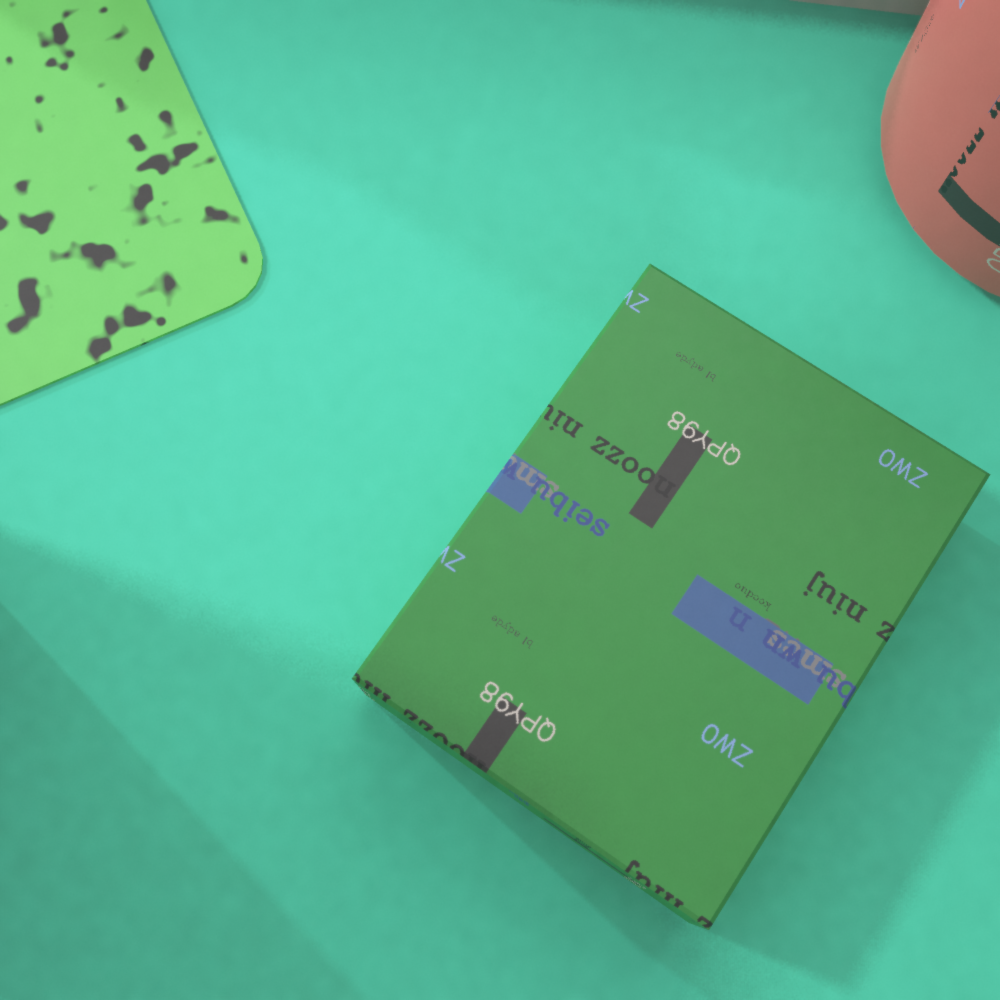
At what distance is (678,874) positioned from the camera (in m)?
0.213

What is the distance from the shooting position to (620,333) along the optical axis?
0.238 metres

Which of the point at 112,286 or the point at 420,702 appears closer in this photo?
the point at 420,702

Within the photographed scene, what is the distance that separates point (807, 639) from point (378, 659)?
2.85 inches

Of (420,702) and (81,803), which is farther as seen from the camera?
(81,803)

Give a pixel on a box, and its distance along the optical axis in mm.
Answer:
[673, 592], 225 mm

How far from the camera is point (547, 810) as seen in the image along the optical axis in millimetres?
216

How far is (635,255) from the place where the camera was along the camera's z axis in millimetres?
270

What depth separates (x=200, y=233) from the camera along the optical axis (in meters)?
0.270

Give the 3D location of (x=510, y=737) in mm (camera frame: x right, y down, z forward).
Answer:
(2, 39, 219)

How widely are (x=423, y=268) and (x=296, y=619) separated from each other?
7.6cm

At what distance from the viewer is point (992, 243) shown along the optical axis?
247mm

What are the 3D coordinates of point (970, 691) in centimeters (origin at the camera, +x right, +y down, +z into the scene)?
(8.8, 3.6, 24.6)

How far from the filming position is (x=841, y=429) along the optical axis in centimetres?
23.3

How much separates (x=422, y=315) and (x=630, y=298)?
0.048 metres

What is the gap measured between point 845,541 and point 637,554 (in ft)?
0.118

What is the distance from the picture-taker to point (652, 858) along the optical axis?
214 mm

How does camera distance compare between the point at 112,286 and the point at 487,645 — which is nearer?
the point at 487,645
